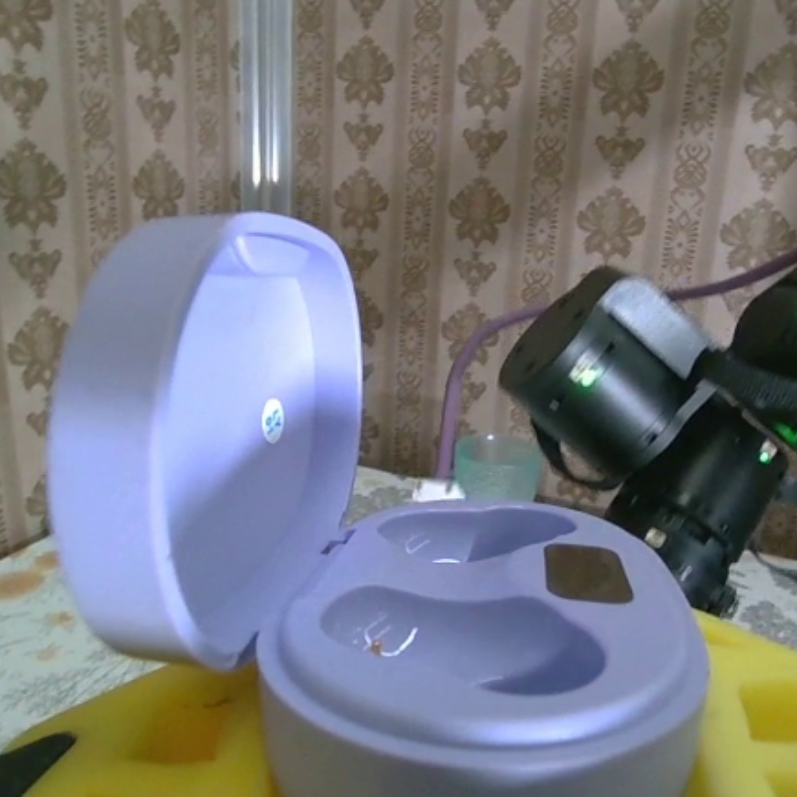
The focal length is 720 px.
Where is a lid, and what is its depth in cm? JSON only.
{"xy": [204, 427], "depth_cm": 7.5}
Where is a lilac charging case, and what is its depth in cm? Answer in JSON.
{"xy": [477, 662], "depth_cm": 6.5}
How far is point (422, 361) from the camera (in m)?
0.83
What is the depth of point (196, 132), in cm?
73.4
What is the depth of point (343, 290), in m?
0.09
